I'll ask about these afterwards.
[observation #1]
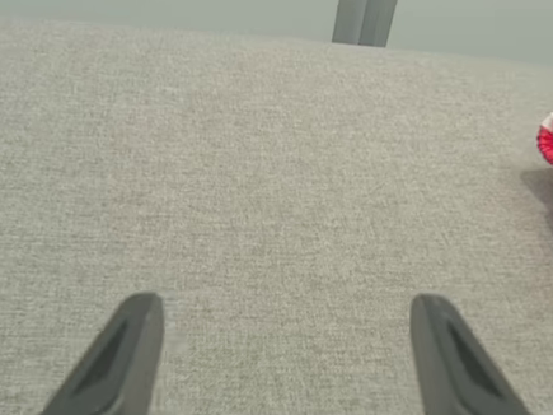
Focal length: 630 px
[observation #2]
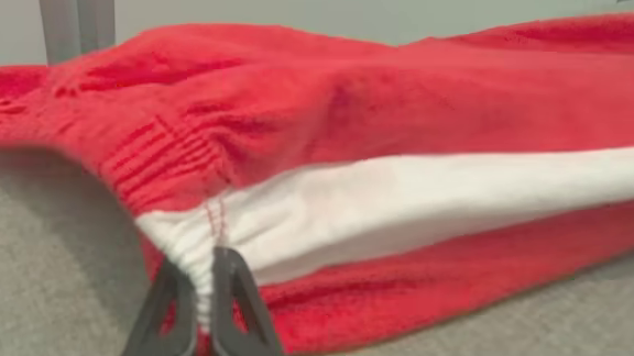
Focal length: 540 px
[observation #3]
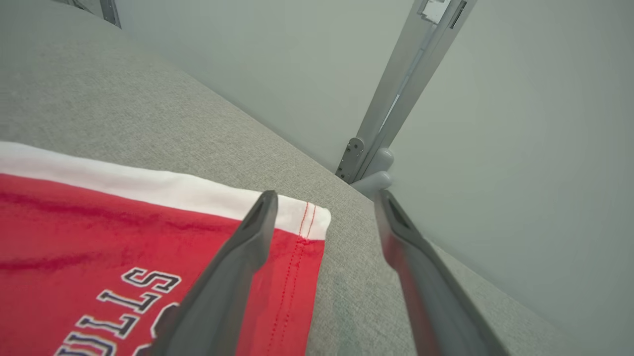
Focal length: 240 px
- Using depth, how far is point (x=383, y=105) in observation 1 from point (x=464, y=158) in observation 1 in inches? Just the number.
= 2.3
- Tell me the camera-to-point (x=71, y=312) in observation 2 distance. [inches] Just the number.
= 3.9
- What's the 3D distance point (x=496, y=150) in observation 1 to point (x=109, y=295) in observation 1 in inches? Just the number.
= 7.7
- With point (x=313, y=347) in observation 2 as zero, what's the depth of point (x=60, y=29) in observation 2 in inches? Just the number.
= 12.2
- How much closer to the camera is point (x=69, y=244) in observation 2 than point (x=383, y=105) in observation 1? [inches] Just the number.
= 8.3
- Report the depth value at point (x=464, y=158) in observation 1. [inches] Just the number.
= 11.3
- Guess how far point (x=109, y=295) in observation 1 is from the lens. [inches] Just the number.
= 7.6
